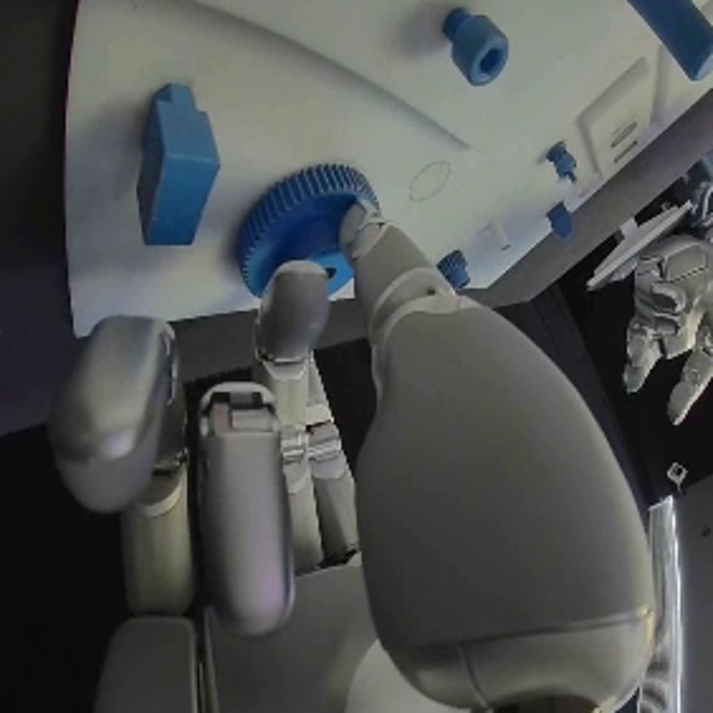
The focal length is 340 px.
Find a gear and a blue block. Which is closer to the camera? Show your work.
Gear: at (297, 228), depth: about 11.2 cm
Blue block: at (173, 165), depth: about 5.4 cm
Comparison: 5.4 < 11.2
Closer: blue block
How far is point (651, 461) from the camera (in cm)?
210.9
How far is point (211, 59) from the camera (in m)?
0.06
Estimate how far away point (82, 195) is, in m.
0.07
